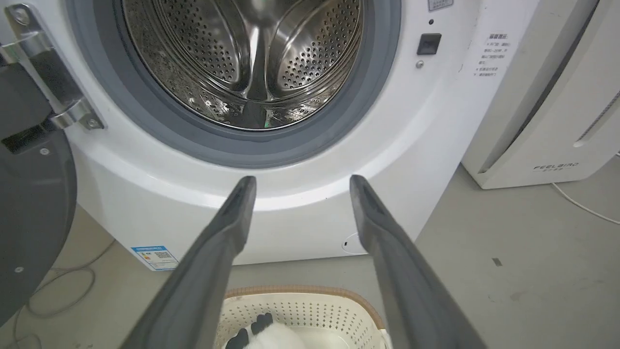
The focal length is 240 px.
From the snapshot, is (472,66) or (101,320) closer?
(472,66)

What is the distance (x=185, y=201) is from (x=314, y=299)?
0.266 meters

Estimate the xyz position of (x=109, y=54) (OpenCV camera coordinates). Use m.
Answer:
(-0.215, -0.125, 0.247)

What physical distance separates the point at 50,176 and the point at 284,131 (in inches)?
11.80

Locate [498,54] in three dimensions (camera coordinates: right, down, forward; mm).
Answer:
(210, -127, 250)

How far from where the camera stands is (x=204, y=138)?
1.155 feet

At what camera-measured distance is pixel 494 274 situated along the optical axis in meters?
0.534

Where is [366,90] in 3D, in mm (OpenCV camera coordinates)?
(73, -97, 290)

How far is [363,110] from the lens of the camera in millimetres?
309

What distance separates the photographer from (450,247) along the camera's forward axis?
0.588 m

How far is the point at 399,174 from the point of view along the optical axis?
36.7 cm

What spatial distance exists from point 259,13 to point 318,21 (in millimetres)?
138

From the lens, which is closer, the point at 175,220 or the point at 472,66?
the point at 472,66

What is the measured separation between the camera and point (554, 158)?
0.610m

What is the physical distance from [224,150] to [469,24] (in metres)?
0.334

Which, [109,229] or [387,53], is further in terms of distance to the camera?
[109,229]

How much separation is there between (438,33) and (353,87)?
0.353ft

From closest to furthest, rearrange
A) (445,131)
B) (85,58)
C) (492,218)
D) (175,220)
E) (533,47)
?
(85,58)
(445,131)
(175,220)
(533,47)
(492,218)

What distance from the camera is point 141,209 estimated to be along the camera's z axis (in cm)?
38.3

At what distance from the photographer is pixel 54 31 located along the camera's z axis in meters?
0.221

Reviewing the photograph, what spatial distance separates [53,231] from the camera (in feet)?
0.911

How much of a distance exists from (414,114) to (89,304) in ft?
2.563

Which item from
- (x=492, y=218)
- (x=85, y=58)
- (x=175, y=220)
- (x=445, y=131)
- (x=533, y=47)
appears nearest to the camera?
(x=85, y=58)
